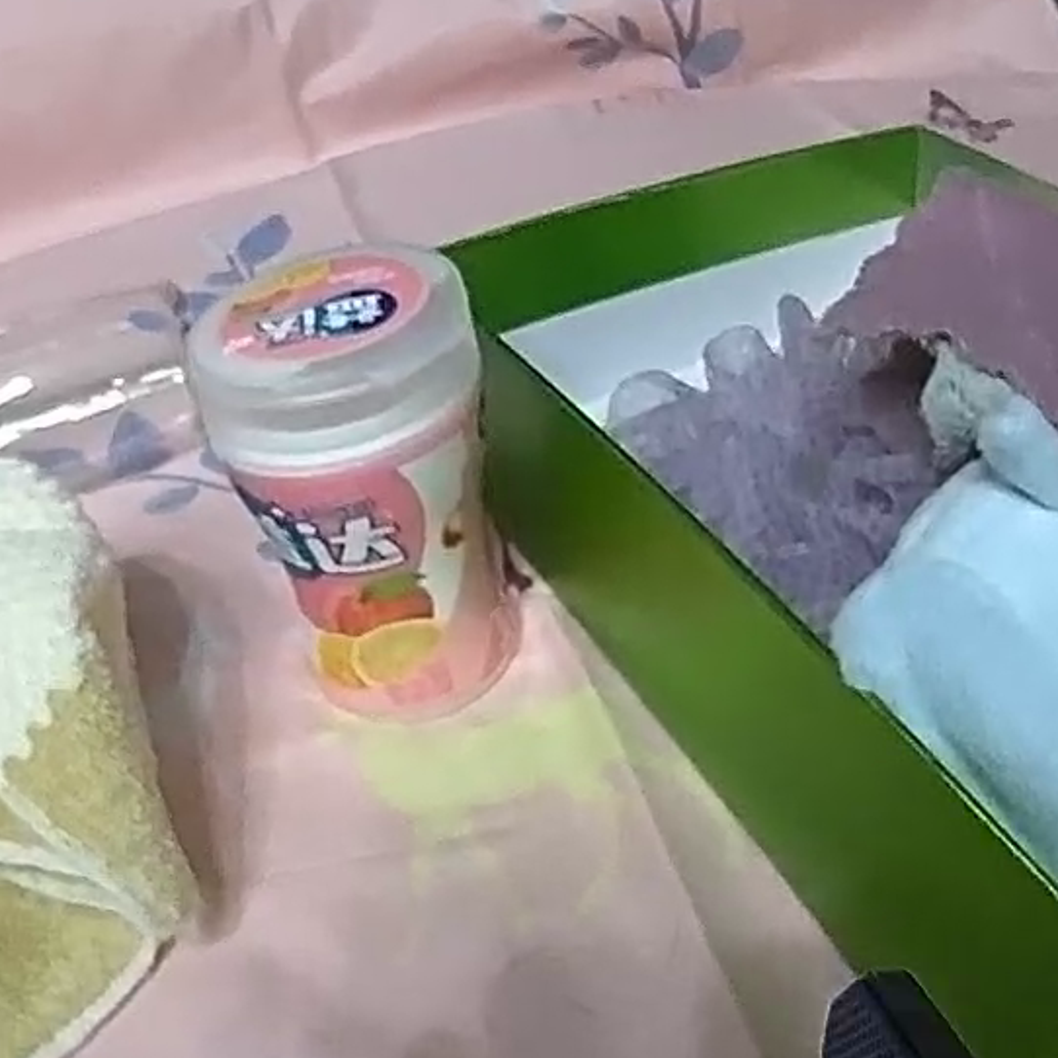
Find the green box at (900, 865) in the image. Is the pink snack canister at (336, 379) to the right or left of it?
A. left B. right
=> A
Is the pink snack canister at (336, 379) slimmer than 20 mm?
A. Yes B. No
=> B
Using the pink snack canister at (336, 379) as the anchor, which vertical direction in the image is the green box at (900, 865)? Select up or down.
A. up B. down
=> B
